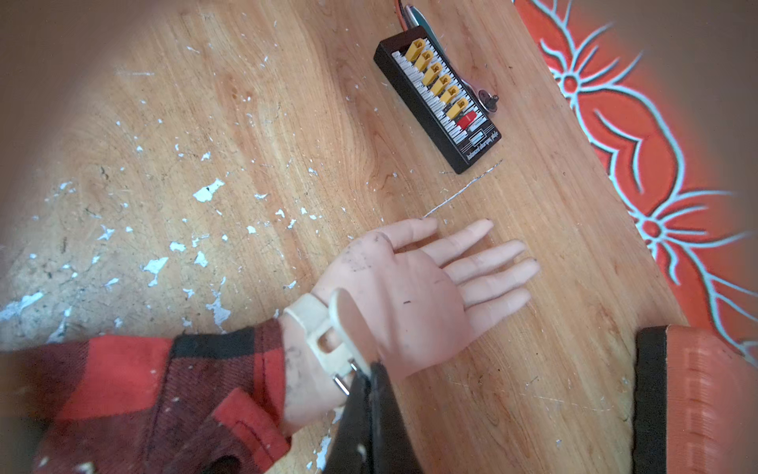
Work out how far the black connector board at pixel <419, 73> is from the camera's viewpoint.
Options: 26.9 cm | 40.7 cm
26.9 cm
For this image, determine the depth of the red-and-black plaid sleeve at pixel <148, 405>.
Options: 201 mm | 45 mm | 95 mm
95 mm
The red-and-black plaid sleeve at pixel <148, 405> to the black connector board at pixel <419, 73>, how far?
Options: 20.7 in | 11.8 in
11.8 in
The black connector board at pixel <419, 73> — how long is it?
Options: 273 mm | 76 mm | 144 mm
144 mm
